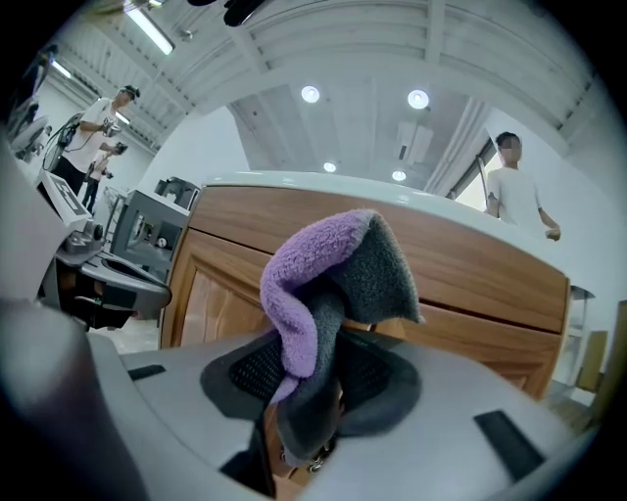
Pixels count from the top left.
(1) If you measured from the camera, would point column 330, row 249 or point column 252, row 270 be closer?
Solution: Point column 330, row 249
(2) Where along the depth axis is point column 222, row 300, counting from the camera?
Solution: About 15.0 cm
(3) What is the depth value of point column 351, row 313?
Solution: About 9.6 cm
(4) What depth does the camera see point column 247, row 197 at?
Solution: About 16.3 cm
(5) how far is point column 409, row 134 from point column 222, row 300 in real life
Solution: About 517.6 cm
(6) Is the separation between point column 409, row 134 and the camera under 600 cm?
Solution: Yep
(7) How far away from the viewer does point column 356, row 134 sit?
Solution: About 374.3 cm
